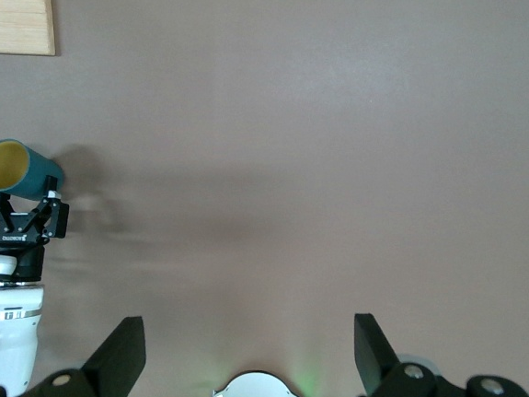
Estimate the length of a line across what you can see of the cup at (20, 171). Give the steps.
Real span ≈ 7.8 cm
Edges: (15, 196), (26, 146)
Span in the image = √((26 - 15)² + (196 - 146)²) = 51 px
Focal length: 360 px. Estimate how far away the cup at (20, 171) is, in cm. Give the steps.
Depth = focal length × real span / span in the image = 360 × 7.8 / 51 = 55.1 cm
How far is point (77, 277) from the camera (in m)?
0.70
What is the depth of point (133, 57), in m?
0.61
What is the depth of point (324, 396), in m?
0.73
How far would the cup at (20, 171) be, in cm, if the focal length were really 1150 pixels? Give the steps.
Depth = focal length × real span / span in the image = 1150 × 7.8 / 51 = 175.9 cm
